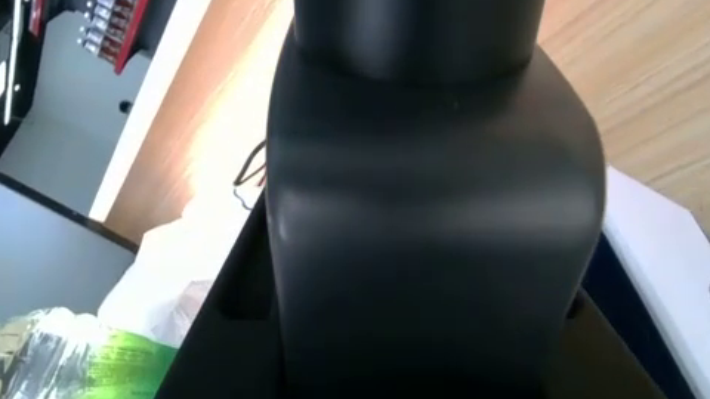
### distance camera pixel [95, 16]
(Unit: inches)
Roughly 76 in from the viewpoint.

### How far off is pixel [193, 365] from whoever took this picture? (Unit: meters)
It's roughly 0.07 m from the lens.

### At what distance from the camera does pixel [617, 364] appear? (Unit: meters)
About 0.07 m from the camera.

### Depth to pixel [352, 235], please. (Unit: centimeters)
Close to 5 cm.

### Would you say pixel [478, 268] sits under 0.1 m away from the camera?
yes

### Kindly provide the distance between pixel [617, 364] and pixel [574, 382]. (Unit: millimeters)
About 9 mm.

